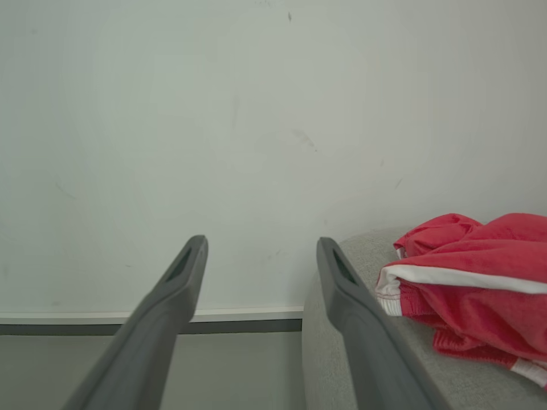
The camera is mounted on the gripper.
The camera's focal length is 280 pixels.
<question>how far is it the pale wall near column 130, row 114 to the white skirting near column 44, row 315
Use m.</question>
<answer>My estimate is 0.517 m.</answer>
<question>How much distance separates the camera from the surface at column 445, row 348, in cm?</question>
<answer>Approximately 18.9 cm.</answer>
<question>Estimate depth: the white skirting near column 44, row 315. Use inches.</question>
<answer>Its depth is about 23.1 in.</answer>
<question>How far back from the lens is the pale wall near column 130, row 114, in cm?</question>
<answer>The camera is 42.2 cm from the pale wall near column 130, row 114.</answer>
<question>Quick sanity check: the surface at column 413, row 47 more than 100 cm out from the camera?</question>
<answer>no</answer>
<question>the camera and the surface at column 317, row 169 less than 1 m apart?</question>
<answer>yes</answer>
